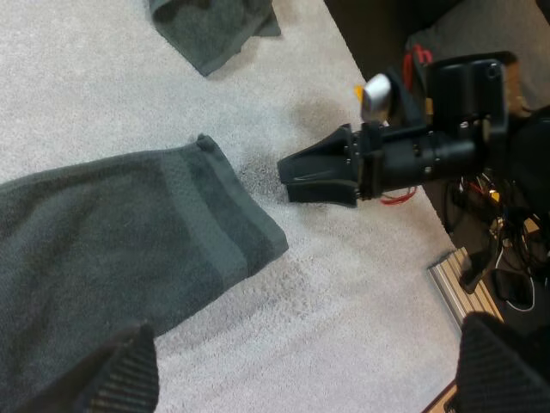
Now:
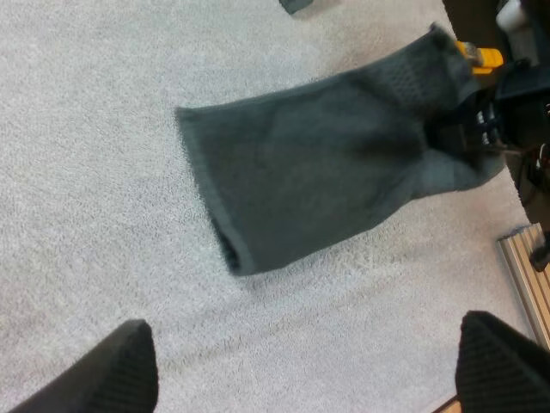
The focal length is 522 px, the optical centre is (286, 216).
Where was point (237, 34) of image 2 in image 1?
[153, 101]
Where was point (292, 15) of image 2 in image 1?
[207, 76]
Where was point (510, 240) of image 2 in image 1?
[438, 267]
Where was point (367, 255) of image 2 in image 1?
[305, 301]
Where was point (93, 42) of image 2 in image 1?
[4, 124]
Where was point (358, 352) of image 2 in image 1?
[306, 399]
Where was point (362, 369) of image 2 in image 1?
out of view
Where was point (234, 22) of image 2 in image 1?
[149, 89]
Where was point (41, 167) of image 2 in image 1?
out of view
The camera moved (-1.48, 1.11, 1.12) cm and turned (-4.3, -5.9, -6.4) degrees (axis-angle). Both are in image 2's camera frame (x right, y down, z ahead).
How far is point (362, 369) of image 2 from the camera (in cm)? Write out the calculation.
Same point in image 1: out of view, so can't triangulate
Estimated depth ~ 47.7 cm
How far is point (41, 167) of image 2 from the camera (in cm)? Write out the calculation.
Same point in image 1: out of view, so can't triangulate
Estimated depth ~ 37.6 cm
